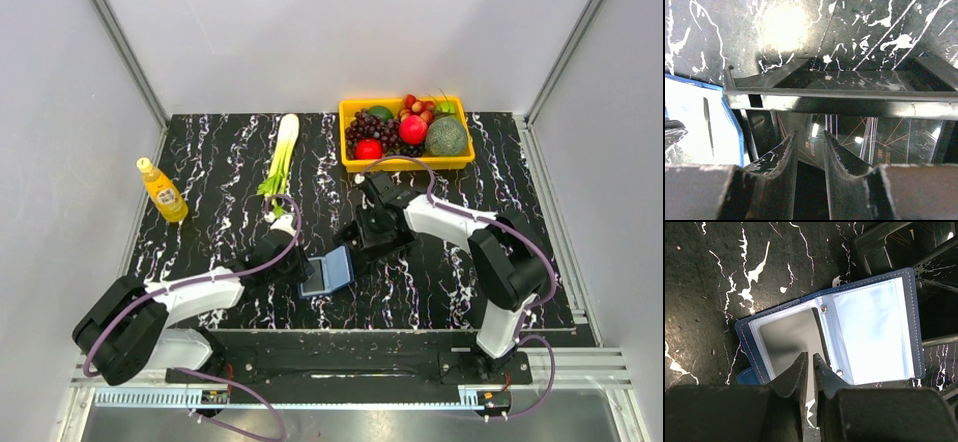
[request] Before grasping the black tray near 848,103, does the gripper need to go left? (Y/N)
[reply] N
